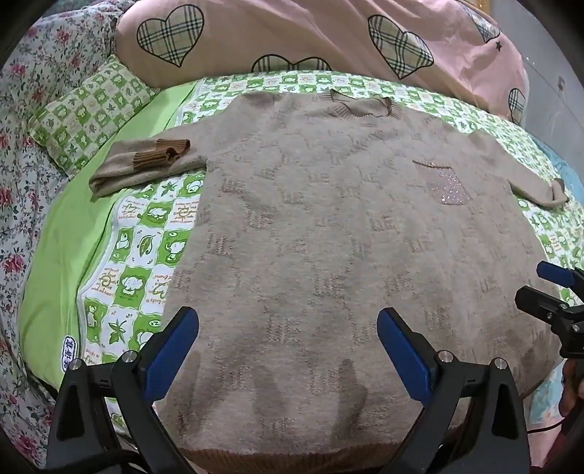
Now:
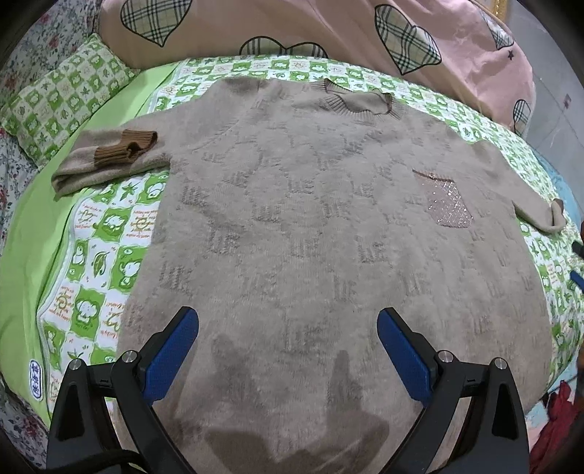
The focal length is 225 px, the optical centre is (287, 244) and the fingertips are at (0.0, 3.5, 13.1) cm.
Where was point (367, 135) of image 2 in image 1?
[371, 134]
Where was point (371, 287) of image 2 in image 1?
[383, 249]
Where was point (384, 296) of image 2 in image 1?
[394, 256]
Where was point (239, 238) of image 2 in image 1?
[272, 216]
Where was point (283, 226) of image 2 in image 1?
[307, 207]
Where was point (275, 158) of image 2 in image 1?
[295, 157]
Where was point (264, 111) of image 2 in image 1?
[281, 120]
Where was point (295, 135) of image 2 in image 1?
[309, 139]
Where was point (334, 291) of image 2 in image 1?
[353, 249]
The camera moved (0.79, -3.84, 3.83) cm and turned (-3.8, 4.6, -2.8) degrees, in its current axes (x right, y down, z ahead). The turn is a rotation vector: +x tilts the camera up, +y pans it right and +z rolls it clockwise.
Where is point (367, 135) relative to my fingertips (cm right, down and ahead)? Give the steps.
Match in image 1: (371, 134)
Lens distortion: too large to triangulate
Depth by eye ≈ 26.3 cm
Right of the camera ≈ 10.7 cm
Down from the camera ≈ -14.7 cm
From the fingertips = (right, down, depth) - fingertips = (10.7, -14.7, 26.3) - (0.0, 3.5, 13.1) = (10.7, -18.2, 13.2) cm
Between the fingers? no
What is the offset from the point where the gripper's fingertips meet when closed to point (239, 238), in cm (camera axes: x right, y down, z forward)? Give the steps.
Match in image 1: (272, 216)
Lens distortion: small
Without the rotation = (272, 216) rotated by (3.8, -4.6, 2.8) degrees = (255, 199)
Parallax in y = 199 - 238 = -39 px
Pixels from centre = 199 - 244 = -45 px
Depth = (focal length · move down - pixels from centre · move ahead) / parallax = (225 · (-3.84) - (-45) · 3.83) / (-39) = (-864 - (-172.35)) / (-39) = -691.65 / (-39) = 17.7 cm
Right of the camera = (x - centre x) · depth / focal length = (239 - 287) · 17.7 / 225 = -3.8 cm
Down from the camera = (y - centre y) · depth / focal length = (238 - 244) · 17.7 / 225 = -0.5 cm
From the fingertips = (right, down, depth) - fingertips = (-3.8, -0.5, 17.7) - (0.0, 3.5, 13.1) = (-3.8, -4.0, 4.6) cm
Between the fingers? no
